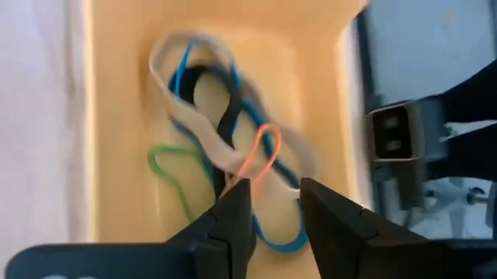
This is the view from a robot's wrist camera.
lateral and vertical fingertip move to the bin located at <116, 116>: Left: 10 cm, up: 1 cm
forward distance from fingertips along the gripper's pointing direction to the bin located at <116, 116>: 7 cm
